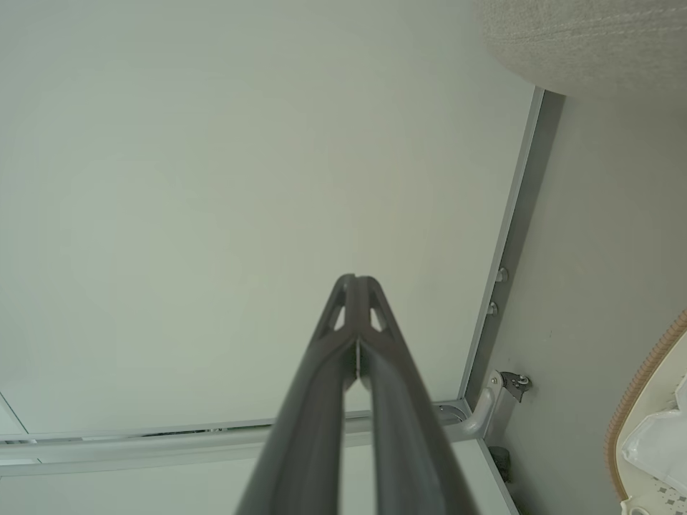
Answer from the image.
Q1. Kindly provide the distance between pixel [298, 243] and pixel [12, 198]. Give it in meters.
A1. 0.518 meters.

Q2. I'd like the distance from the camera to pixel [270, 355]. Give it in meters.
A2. 0.871 meters.

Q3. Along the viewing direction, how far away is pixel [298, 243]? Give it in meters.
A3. 0.751 meters.

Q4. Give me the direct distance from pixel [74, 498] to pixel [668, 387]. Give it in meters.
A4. 1.156 meters.

